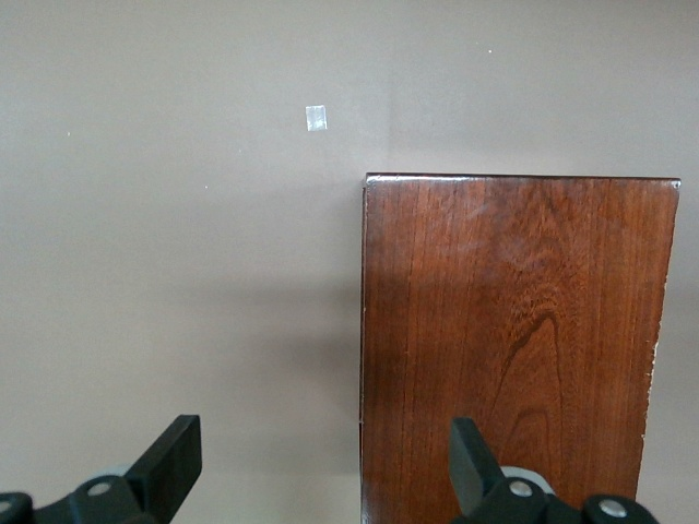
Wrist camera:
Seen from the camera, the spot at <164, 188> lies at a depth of 0.545 metres.
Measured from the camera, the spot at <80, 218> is 0.552 metres away.
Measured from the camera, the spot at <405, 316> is 0.358 metres away.
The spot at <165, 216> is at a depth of 0.552 metres.
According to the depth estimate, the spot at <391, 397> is 0.372 metres from the camera.
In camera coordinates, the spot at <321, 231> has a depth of 0.556 metres.
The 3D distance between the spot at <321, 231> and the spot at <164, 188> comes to 0.211 metres.
